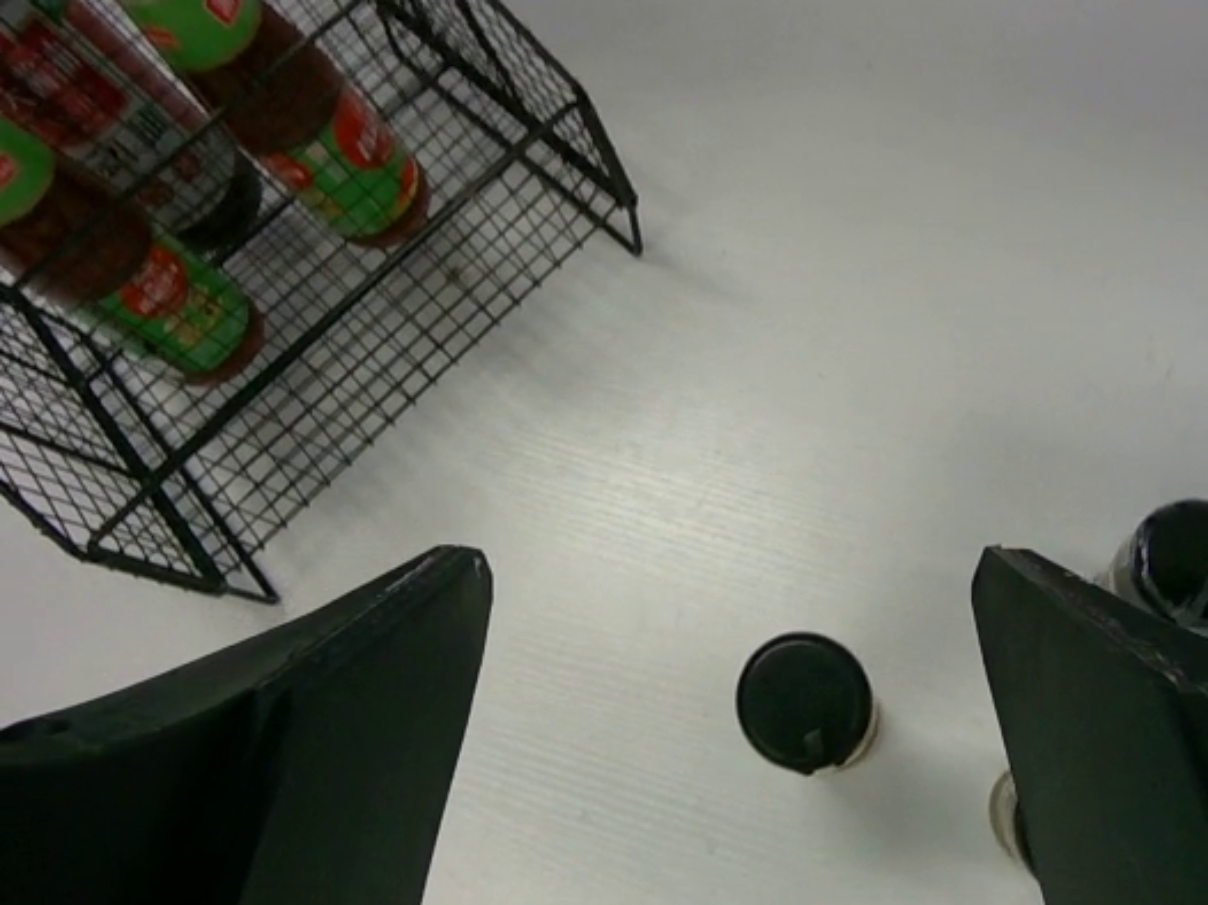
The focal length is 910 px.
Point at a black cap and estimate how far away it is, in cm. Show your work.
Location: (804, 697)
Opposite edges: (804, 635), (804, 772)
Apparent size = 772 - 635 = 137 px
True size: about 3.9 cm
Distance from the camera = focal length * true size / apparent size = 910 * 3.9 / 137 = 25.9 cm
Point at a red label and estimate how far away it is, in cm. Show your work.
Location: (155, 292)
Opposite edges: (139, 315), (178, 261)
Apparent size = sqrt((178 - 139)^2 + (315 - 261)^2) = 67 px
True size: about 2.7 cm
Distance from the camera = focal length * true size / apparent size = 910 * 2.7 / 67 = 36.7 cm
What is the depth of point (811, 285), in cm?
43.1
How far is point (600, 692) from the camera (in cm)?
38.2
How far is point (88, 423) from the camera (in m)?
0.468
